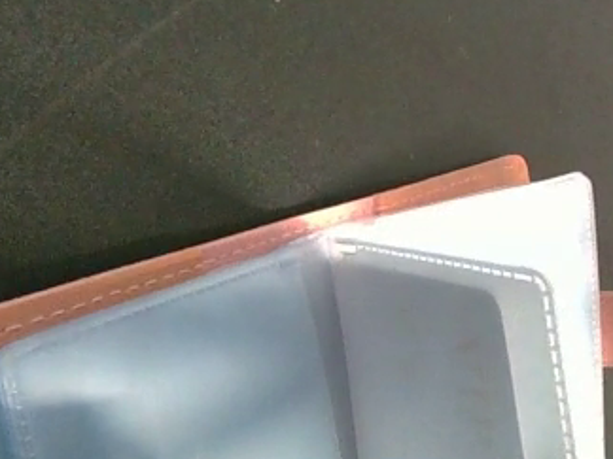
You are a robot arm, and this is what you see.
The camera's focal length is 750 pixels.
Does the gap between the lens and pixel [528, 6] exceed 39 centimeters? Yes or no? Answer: no
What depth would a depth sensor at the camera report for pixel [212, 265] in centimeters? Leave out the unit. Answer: 12.2
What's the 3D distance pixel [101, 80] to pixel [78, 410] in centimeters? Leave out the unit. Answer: 4.9
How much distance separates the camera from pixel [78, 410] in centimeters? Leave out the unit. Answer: 9.9
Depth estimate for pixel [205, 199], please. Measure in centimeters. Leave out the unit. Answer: 12.6
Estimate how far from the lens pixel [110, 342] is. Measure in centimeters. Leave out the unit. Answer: 10.4
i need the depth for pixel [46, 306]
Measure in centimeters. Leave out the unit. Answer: 10.5
